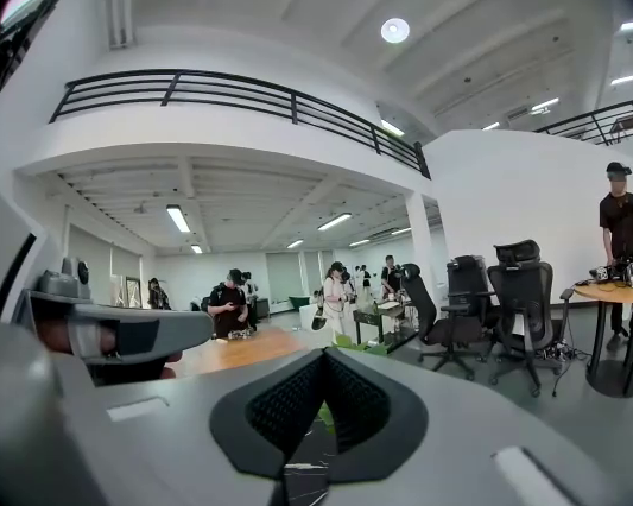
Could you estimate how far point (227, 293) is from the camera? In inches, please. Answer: Approximately 91.3 in.
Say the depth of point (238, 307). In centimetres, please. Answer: It's 227.6 cm away.
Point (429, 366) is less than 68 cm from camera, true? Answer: Nope
